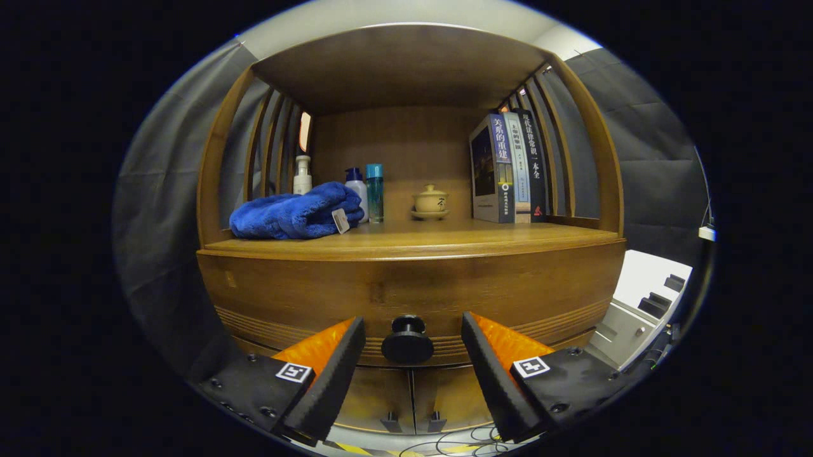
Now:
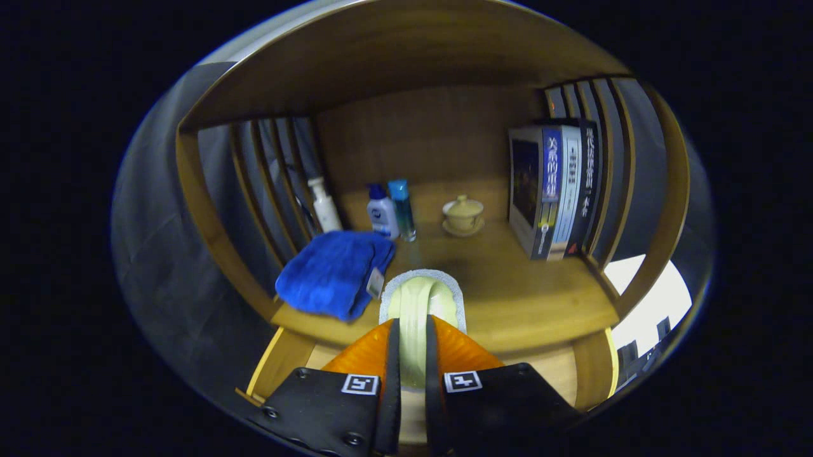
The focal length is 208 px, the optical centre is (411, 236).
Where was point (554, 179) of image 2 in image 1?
[503, 146]
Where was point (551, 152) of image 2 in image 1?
[497, 127]
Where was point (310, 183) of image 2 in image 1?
[298, 157]
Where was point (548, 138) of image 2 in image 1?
[494, 119]
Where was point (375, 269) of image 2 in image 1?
[341, 210]
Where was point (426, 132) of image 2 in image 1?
[403, 139]
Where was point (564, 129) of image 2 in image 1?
[505, 113]
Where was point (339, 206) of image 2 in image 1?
hidden
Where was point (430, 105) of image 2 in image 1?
[409, 119]
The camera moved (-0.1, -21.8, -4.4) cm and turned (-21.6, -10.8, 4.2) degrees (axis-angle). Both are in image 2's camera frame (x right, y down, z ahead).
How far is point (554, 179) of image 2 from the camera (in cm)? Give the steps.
Same point in image 1: (503, 146)
Lens distortion: too large to triangulate
Depth ≈ 24.2 cm
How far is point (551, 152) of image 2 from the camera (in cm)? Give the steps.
Same point in image 1: (497, 127)
Lens distortion: too large to triangulate
Depth ≈ 22.1 cm
